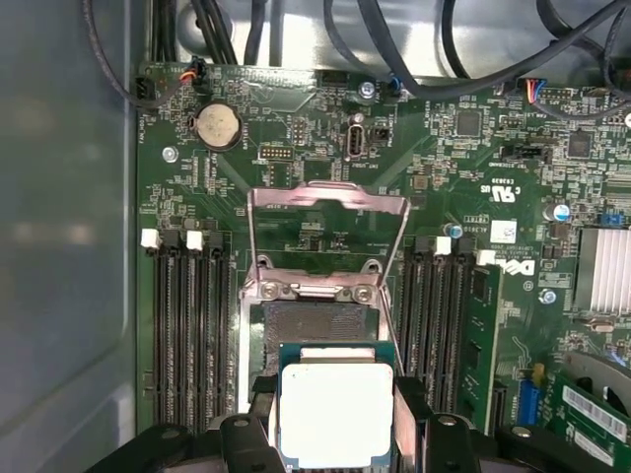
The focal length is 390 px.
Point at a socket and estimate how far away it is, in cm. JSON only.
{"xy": [311, 326], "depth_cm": 19.9}
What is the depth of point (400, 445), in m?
0.128
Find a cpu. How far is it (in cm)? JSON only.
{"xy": [335, 415], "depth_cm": 14.3}
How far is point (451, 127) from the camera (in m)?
0.196
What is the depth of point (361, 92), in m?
0.192
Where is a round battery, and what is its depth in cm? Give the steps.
Pixel: (218, 124)
Edges: (201, 108), (235, 143)
Size in the image = √((235 − 201)² + (143 − 108)²) = 49 px
True size ≈ 2.4 cm
Depth = focal length × true size / size in the image = 390 × 2.4 / 49 = 19.1 cm
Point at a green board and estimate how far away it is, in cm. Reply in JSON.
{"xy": [463, 188], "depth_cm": 19.8}
